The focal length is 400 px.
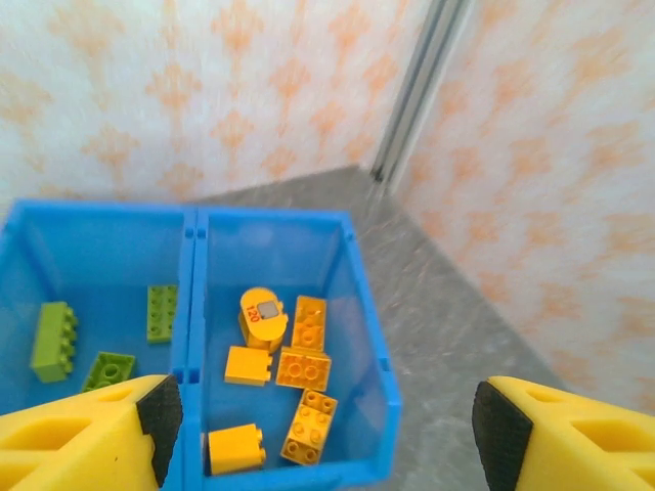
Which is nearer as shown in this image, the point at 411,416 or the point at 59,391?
the point at 59,391

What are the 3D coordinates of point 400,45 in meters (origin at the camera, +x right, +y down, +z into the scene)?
(0.107, -0.276, 0.550)

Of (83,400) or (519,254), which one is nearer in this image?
(83,400)

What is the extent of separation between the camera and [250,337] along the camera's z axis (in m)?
0.40

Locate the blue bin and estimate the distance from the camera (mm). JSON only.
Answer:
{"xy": [370, 338], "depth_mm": 326}

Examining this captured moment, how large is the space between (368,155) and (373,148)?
0.046 ft

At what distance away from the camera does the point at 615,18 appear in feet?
1.26

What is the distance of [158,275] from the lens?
422mm

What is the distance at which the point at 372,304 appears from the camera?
34.9cm

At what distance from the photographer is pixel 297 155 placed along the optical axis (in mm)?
599

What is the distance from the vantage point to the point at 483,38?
504mm

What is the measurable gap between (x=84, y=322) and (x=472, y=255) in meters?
0.51

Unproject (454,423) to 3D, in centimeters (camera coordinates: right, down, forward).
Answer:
(13.5, 18.1, 40.7)

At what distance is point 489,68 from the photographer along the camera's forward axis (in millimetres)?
508

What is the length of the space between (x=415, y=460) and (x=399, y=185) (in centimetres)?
45.7

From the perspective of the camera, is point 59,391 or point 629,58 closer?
point 59,391

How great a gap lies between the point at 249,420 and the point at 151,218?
0.678ft

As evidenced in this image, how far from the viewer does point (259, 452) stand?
0.32 m
